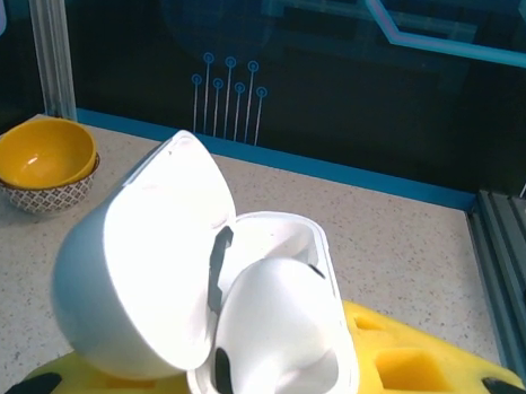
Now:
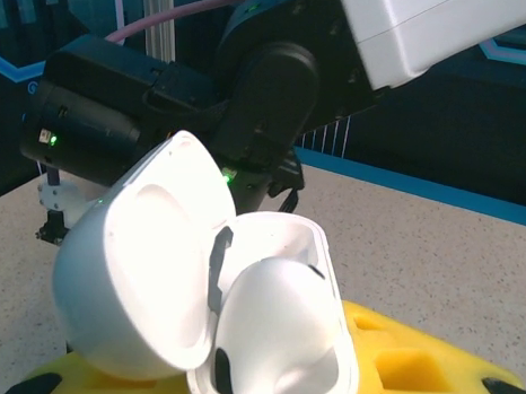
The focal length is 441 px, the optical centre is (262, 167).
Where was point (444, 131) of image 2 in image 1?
[352, 115]
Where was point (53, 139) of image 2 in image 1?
moved
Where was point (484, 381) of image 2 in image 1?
on the gripper
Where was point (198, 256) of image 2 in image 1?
on the gripper
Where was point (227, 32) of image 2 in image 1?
moved
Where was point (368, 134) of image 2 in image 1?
[280, 121]
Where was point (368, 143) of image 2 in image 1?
[280, 130]
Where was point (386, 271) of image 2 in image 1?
hidden
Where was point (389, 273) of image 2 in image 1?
hidden
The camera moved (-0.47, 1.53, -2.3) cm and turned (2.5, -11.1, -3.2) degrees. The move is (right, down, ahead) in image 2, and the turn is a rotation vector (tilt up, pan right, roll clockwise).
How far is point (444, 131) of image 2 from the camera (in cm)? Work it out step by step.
Match in image 1: (352, 115)
Lens distortion: small
Corrected for the turn = (352, 115) rotated by (-2.5, 11.1, 3.2) degrees = (448, 140)
Disparity in y = 140 - 131 = 9 px, too small to triangulate
Estimated depth ~ 66.7 cm
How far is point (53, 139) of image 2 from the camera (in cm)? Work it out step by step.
Match in image 1: it moved, so can't triangulate
Estimated depth ~ 20.6 cm
